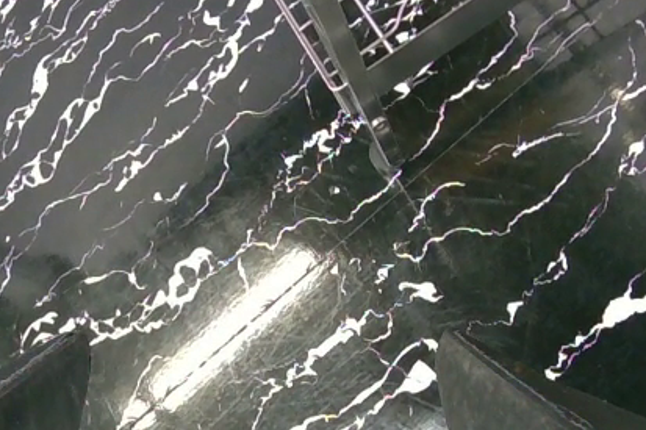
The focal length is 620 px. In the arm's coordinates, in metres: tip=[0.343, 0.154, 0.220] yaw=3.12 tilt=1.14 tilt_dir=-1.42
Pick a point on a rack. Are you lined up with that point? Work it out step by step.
Rack: at (379, 19)
Spot straight below the gripper: (396, 386)
Gap right in the image ≈ 0.002 m
Gap up in the image ≈ 0.227 m
Image right, in the arm's axes = (cos(yaw), sin(yaw)) = (cos(3.12), sin(3.12)) = (-1.000, 0.022)
Image up, in the arm's axes = (-sin(yaw), cos(yaw)) = (-0.022, -1.000)
Move = gap right × image right + gap up × image up = 0.002 × (-1.000, 0.022) + 0.227 × (-0.022, -1.000) = (-0.007, -0.227) m
New position = tip + move = (0.343, 0.154) + (-0.007, -0.227) = (0.336, -0.073) m
Length of the move = √((-0.007)² + (-0.227)²) = 0.227 m
Lined up (within 0.02 m)? 0.227 ≥ 0.02, so no
